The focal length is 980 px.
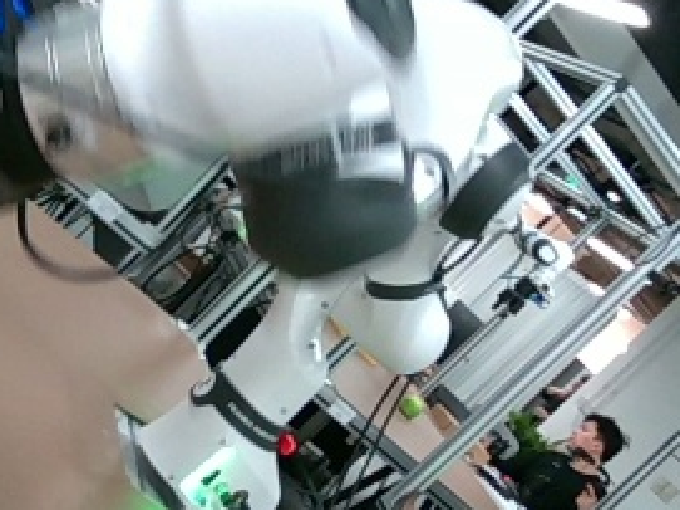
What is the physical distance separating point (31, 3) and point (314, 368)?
2.356ft

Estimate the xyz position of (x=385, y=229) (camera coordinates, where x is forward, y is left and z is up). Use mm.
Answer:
(672, -30, 16)

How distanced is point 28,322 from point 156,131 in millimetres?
801

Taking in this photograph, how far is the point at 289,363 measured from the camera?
1.23 m

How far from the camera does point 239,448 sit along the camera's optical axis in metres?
1.22

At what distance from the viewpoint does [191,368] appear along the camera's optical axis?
176.2cm

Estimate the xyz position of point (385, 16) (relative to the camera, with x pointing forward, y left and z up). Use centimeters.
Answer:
(54.2, -2.4, 13.0)

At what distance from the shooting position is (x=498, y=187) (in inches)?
39.69

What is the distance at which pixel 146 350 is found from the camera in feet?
5.32

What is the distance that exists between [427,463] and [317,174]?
5.571ft

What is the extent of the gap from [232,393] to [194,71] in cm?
74.5

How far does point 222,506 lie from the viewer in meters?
1.22

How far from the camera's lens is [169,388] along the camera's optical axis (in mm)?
1557

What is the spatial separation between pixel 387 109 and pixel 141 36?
15.5 cm

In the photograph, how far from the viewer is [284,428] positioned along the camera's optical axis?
1270 millimetres

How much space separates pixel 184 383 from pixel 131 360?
0.16 m

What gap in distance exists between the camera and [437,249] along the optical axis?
1.14 m

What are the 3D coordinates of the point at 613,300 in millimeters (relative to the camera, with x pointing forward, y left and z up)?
(1925, -532, -90)
